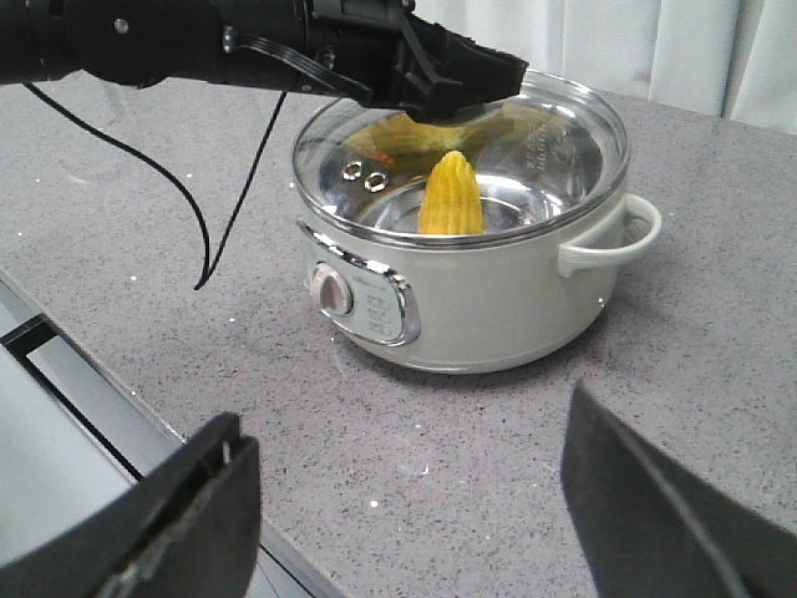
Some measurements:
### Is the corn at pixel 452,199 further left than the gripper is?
No

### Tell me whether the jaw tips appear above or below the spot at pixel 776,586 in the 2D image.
Above

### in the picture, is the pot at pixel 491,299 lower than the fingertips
No

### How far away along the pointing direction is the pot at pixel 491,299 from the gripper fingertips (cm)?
25.6 cm

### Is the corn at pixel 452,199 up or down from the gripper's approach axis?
Down

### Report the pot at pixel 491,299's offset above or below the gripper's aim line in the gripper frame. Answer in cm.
7.2 cm down

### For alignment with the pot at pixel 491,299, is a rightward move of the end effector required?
Yes

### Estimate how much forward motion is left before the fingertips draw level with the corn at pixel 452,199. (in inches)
14.1 in

